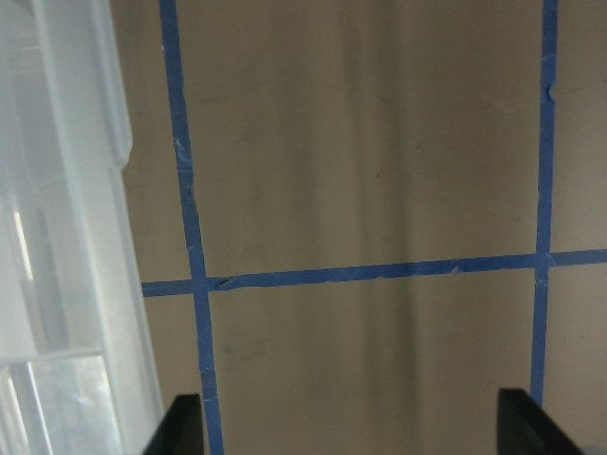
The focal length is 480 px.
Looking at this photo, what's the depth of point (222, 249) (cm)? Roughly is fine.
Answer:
I'd say 32 cm.
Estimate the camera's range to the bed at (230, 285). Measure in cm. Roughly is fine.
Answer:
This photo doesn't show any bed.
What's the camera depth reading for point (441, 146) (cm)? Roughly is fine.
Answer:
It's 32 cm away.
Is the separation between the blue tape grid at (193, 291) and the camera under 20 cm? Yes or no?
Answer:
No
